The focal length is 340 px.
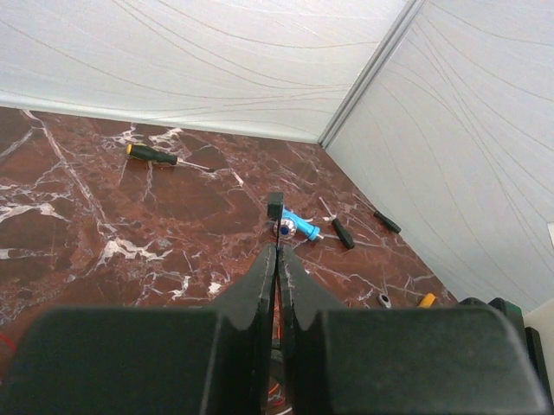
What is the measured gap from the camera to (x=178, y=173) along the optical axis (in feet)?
1.909

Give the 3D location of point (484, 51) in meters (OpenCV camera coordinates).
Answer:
(0.431, -0.329, 0.700)

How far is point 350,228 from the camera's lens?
721mm

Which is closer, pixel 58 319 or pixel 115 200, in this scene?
pixel 58 319

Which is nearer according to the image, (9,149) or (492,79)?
(9,149)

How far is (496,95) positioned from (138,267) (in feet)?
2.455

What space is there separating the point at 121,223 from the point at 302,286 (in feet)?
1.358

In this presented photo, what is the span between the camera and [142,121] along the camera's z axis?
63.9 centimetres

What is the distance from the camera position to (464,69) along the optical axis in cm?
73.1

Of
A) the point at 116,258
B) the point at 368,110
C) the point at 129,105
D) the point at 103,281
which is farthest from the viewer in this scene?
the point at 368,110

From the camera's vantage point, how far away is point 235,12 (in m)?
0.599

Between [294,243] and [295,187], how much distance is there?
17.9 centimetres

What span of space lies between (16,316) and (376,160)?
818 mm

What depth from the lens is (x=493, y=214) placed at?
71.8 centimetres

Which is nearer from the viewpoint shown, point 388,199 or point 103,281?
point 103,281

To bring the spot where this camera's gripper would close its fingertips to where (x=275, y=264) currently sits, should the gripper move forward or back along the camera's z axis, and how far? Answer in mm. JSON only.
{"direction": "back", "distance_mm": 31}

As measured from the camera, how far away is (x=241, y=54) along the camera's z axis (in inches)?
26.15

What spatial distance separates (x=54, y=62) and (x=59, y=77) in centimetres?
2.3

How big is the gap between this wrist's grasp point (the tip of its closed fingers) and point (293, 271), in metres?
0.043

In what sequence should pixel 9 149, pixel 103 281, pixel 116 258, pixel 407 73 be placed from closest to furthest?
pixel 103 281
pixel 116 258
pixel 9 149
pixel 407 73

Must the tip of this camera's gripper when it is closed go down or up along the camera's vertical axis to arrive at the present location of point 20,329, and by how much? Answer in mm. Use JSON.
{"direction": "down", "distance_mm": 94}

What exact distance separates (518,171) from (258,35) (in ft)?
1.931

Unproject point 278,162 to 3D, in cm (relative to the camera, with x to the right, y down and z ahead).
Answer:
(0.1, -10.5, 77.9)

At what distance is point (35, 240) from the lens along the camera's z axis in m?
0.376

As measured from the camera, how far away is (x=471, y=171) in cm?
74.4

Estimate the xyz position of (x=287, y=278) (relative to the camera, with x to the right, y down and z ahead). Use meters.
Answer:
(0.003, 0.021, 0.102)

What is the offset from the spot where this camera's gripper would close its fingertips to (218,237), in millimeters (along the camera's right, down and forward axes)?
(-84, 26, 367)
